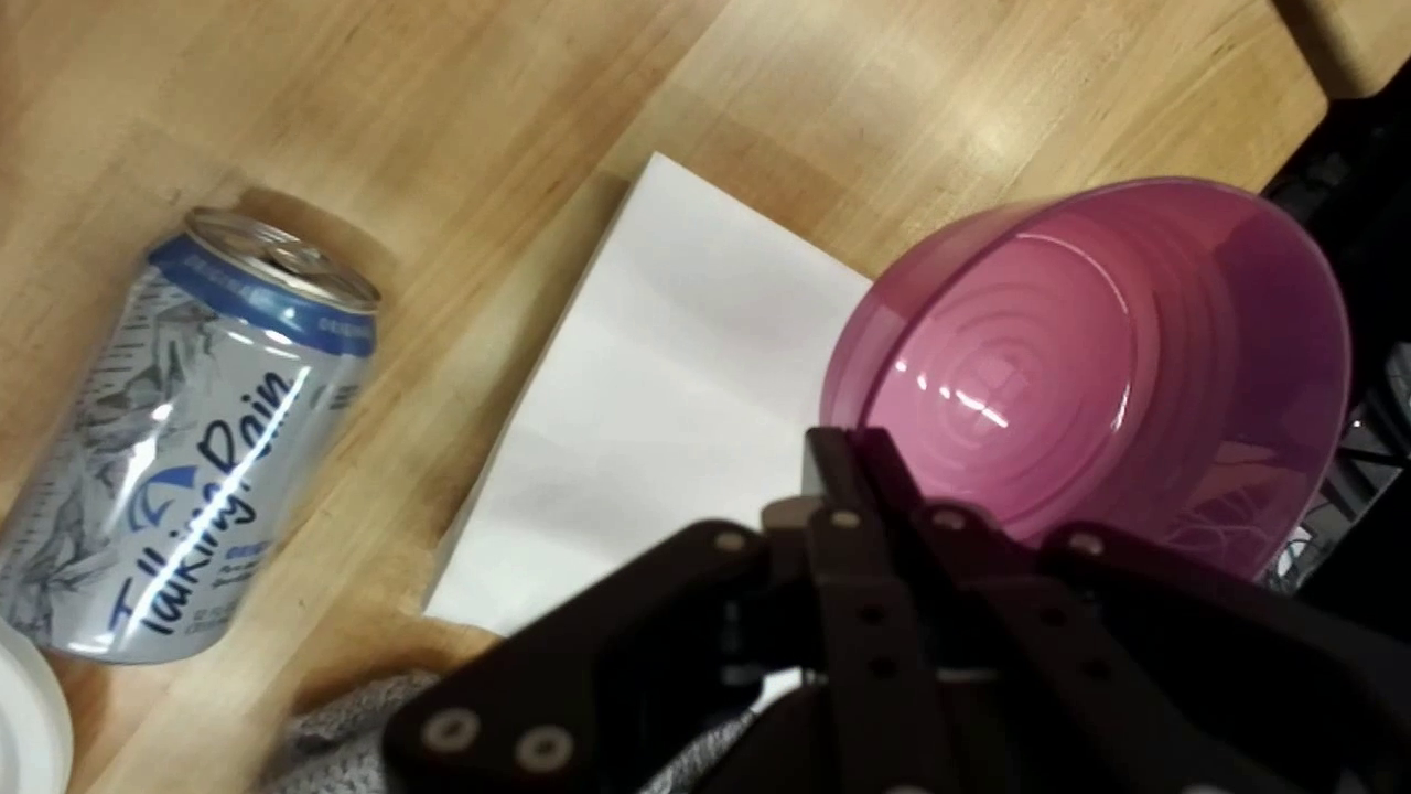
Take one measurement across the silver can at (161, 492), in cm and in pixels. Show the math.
Physical size ≈ 12.4 cm
Endpoints: (75, 654), (297, 239)
Apparent size = √((297 − 75)² + (654 − 239)²) = 471 px
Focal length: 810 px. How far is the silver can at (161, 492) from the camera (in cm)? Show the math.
Distance from the camera = focal length × physical size / apparent size = 810 × 12.4 / 471 = 21.3 cm
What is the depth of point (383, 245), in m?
0.265
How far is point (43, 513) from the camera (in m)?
0.207
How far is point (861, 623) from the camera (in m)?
0.094
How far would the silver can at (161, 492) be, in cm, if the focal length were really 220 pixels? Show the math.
Distance from the camera = focal length × physical size / apparent size = 220 × 12.4 / 471 = 5.8 cm
